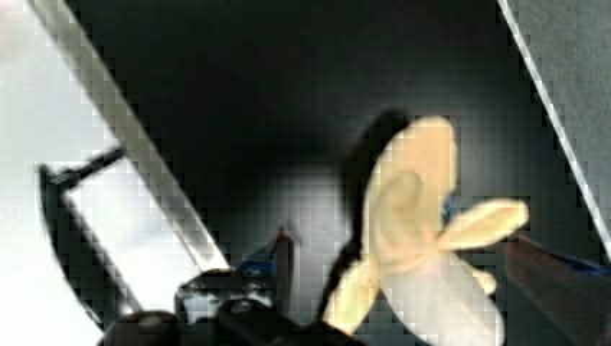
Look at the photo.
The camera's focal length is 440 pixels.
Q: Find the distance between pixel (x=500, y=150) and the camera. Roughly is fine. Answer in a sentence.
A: The z-distance from the camera to pixel (x=500, y=150) is 15 in.
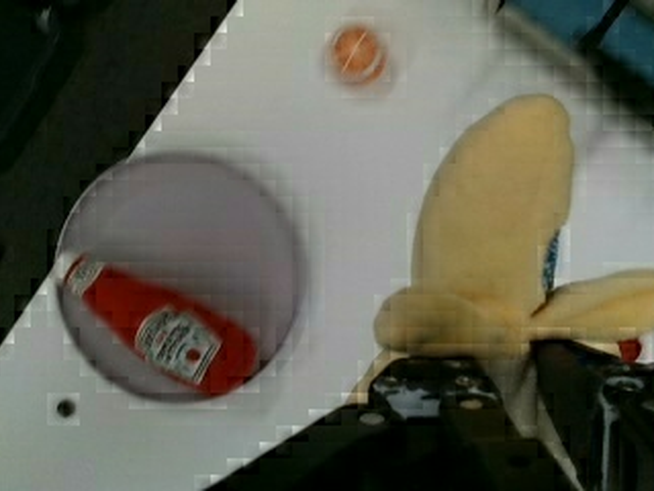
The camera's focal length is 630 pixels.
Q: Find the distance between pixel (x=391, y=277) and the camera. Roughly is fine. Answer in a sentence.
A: The z-distance from the camera to pixel (x=391, y=277) is 24 in.
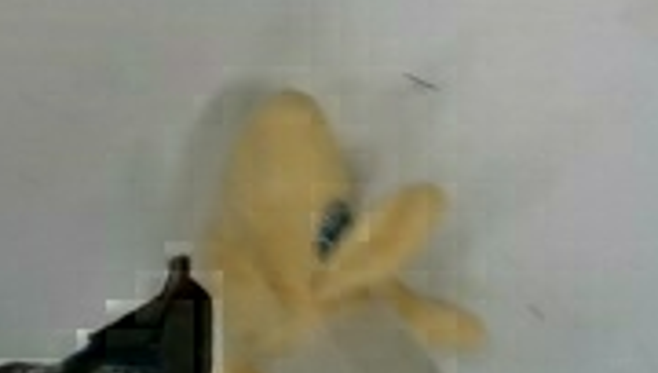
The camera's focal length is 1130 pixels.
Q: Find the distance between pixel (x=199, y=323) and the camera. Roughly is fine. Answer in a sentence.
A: The z-distance from the camera to pixel (x=199, y=323) is 6 in.
